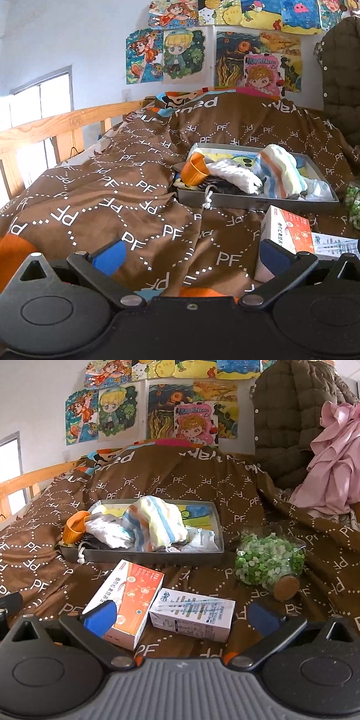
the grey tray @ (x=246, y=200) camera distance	39.3 cm.
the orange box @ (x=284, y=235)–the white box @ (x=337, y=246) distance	10.6 cm.
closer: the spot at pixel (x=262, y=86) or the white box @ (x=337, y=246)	The white box @ (x=337, y=246).
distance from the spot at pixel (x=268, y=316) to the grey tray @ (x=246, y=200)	36.1 cm.
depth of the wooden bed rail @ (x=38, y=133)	42.2 cm.
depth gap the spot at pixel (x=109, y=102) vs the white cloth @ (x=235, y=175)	95.5 cm.
